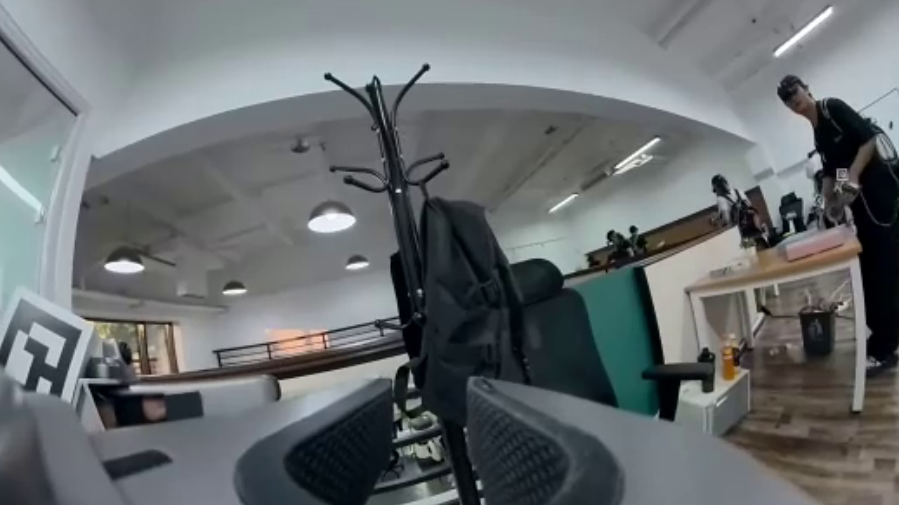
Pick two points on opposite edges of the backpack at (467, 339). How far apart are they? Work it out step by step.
Real size: about 34.1 cm
Endpoints: (455, 422), (486, 223)
Size in the image = sqrt((486 - 455)^2 + (422 - 223)^2) = 201 px
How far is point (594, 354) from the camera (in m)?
0.824
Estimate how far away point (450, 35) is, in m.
1.315
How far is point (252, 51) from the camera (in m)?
1.057
